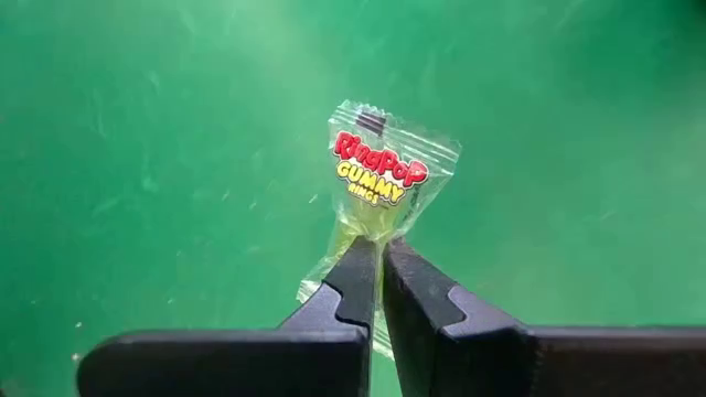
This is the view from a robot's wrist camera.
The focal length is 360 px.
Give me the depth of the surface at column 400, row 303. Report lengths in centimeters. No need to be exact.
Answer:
about 8 centimeters
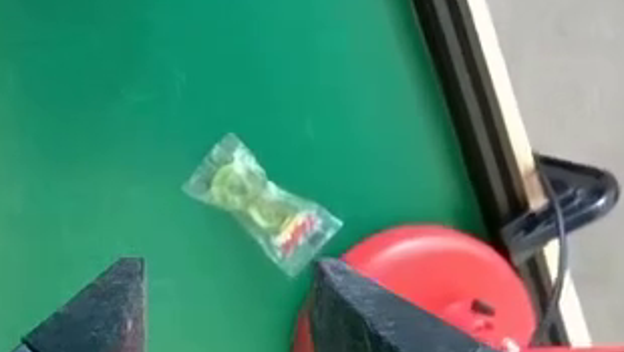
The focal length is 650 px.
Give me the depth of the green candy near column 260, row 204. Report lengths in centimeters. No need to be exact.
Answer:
about 35 centimeters
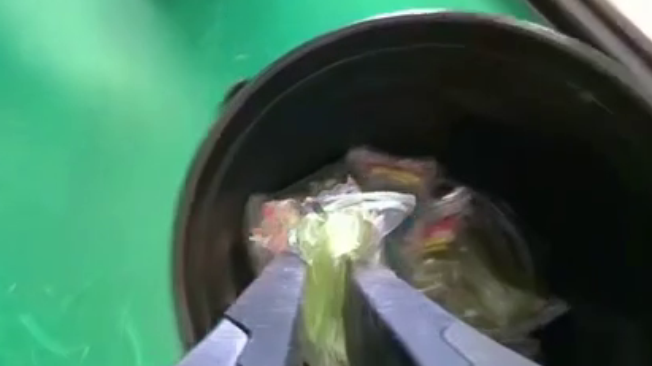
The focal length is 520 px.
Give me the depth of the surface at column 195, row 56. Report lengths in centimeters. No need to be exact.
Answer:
about 31 centimeters
